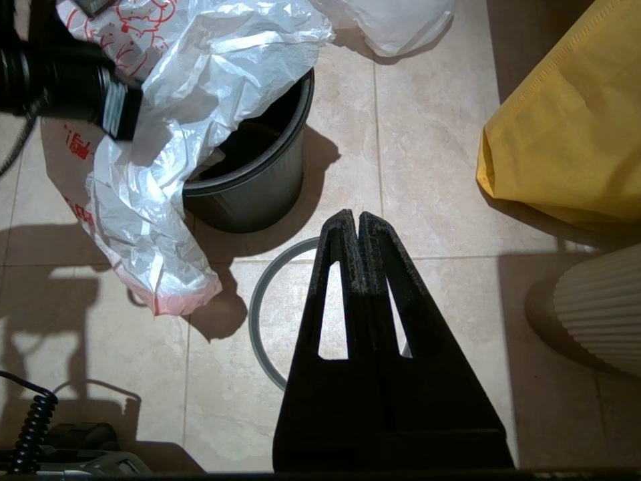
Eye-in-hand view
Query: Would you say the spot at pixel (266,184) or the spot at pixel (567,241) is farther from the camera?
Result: the spot at pixel (567,241)
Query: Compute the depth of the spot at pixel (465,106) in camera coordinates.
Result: 733 mm
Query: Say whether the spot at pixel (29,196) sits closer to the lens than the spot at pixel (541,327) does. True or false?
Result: false
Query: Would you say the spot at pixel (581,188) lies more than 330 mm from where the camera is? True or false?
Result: true
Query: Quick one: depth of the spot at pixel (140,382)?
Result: 642 mm
